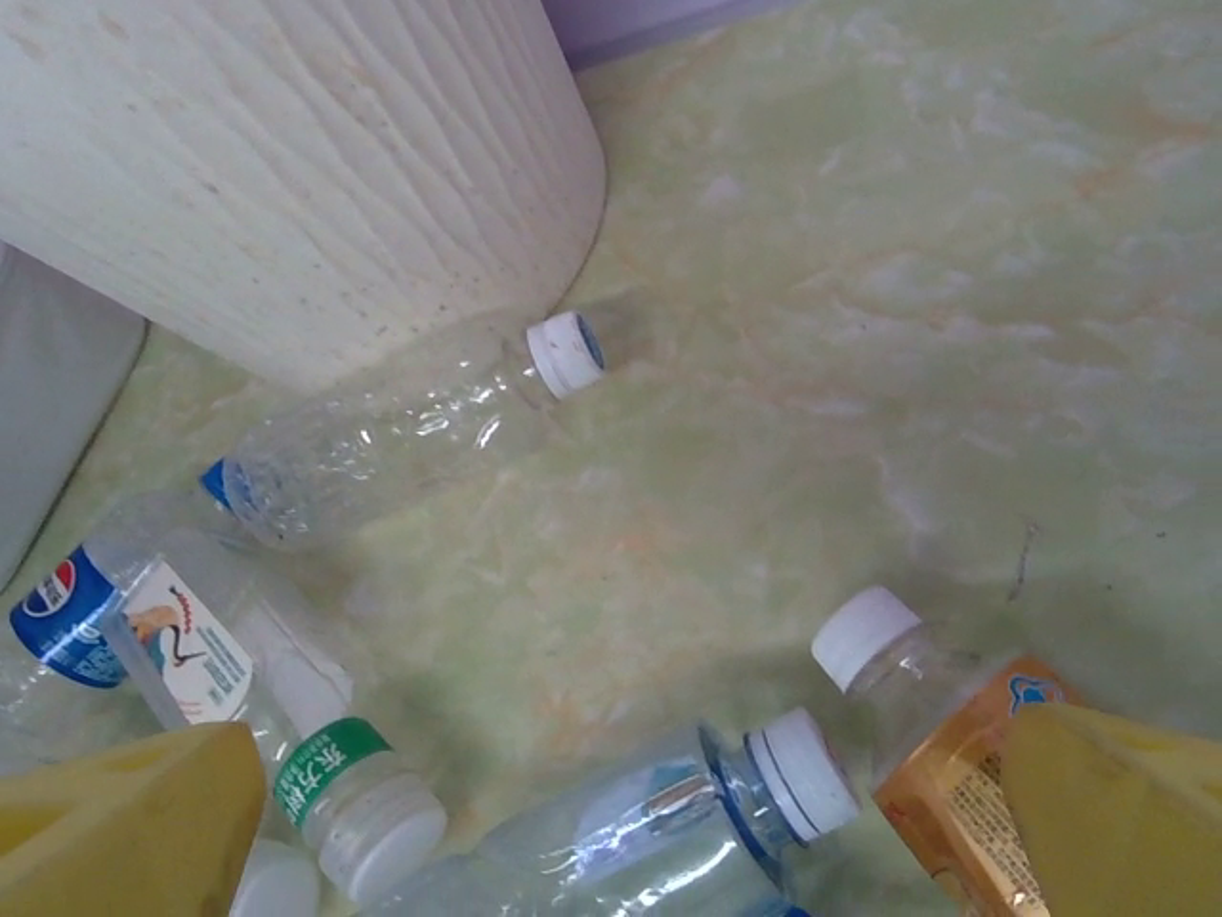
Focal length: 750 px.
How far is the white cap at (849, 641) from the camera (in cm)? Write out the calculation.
Actual span: about 2.9 cm
Endpoints: (822, 666), (898, 598)
Span in pixels = sqrt((898 - 822)^2 + (666 - 598)^2) = 102 px
Depth = focal length * actual span / span in pixels = 750 * 2.9 / 102 = 21.3 cm
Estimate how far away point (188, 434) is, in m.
0.426
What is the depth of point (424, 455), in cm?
29.2
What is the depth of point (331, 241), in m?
0.264
